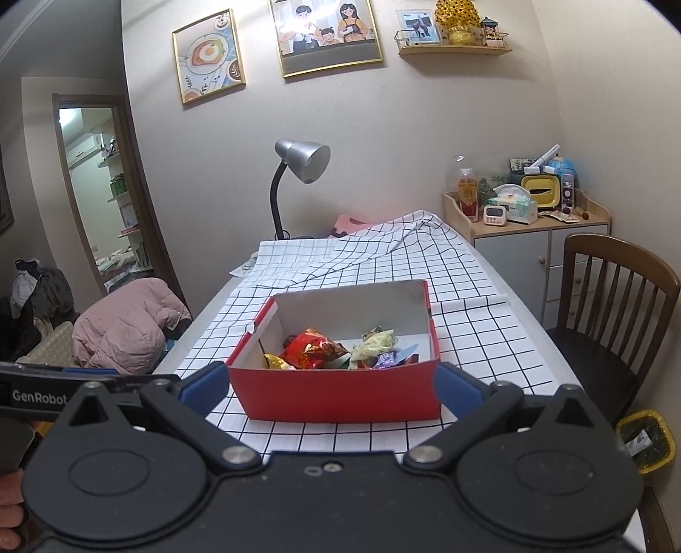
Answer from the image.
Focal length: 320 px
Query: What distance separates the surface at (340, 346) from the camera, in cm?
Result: 50.9 cm.
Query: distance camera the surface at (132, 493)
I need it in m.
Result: 0.038 m.
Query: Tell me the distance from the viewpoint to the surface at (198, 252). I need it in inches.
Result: 53.8 in.
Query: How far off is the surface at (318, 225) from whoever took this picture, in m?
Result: 1.279 m.
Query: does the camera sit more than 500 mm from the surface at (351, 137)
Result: Yes.
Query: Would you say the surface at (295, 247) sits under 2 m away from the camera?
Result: Yes.
